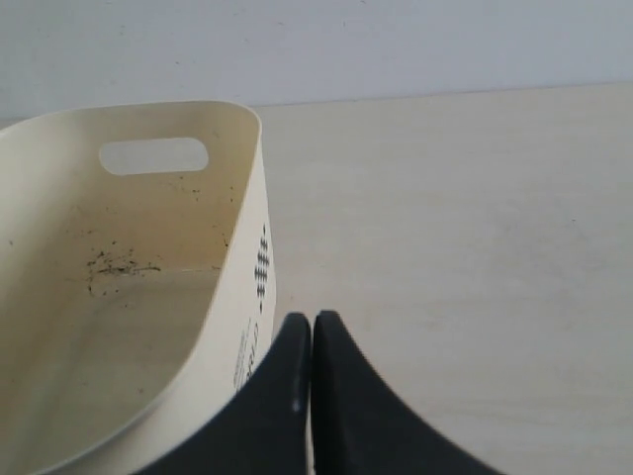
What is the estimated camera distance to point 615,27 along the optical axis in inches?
22.62

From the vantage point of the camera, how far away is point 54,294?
0.367m

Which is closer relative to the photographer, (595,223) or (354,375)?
(354,375)

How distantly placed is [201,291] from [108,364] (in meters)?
0.082

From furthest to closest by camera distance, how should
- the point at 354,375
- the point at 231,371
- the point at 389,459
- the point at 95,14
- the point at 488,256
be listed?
1. the point at 95,14
2. the point at 488,256
3. the point at 231,371
4. the point at 354,375
5. the point at 389,459

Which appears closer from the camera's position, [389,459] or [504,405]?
[389,459]

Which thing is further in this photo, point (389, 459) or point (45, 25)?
point (45, 25)

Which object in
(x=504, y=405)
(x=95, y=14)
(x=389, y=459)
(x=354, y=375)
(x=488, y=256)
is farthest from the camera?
(x=95, y=14)

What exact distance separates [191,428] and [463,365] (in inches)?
7.93

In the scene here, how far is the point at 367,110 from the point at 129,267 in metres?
0.363

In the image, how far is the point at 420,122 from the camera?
58.5cm

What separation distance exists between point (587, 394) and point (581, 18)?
0.467 metres

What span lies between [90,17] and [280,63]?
9.49 inches

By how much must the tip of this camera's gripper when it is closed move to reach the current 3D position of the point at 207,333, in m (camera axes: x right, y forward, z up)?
(-0.036, 0.043, -0.007)

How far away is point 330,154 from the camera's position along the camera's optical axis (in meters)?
0.541

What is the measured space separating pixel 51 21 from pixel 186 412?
63.1 cm

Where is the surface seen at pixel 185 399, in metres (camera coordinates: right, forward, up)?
(-0.039, 0.149, -0.056)

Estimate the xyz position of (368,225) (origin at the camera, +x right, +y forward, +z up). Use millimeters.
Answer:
(47, 431, -8)

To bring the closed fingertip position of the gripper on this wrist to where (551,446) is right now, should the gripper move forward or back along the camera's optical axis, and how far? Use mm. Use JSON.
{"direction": "forward", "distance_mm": 141}

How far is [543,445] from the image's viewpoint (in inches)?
10.30

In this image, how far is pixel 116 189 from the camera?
36.9 cm

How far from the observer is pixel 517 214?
42.2cm

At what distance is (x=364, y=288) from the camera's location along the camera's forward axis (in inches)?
14.48

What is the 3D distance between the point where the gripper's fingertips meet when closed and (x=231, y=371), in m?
0.090

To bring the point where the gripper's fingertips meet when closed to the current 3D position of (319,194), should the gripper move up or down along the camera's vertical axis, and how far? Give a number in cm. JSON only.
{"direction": "up", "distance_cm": 5.3}

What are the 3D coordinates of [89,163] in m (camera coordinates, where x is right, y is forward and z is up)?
(-0.164, 0.357, 0.038)

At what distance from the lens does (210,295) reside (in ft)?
1.230
